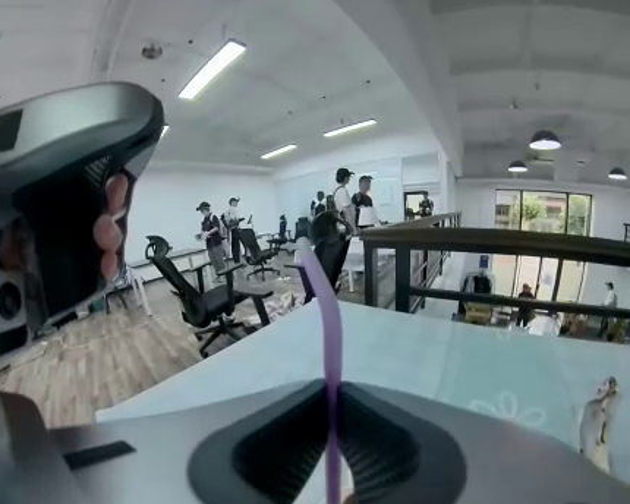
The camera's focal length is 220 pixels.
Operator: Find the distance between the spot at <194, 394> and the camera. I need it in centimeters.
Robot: 40.3 centimeters.
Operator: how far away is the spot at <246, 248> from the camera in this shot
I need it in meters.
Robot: The depth is 4.161 meters.
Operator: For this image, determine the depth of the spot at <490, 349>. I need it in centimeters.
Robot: I'd estimate 42.3 centimeters.
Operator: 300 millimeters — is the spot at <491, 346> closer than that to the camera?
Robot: no
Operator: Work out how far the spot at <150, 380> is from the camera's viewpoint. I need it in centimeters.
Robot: It's roughly 166.4 centimeters from the lens.
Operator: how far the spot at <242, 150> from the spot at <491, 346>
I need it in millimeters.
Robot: It comes to 7168 millimeters.
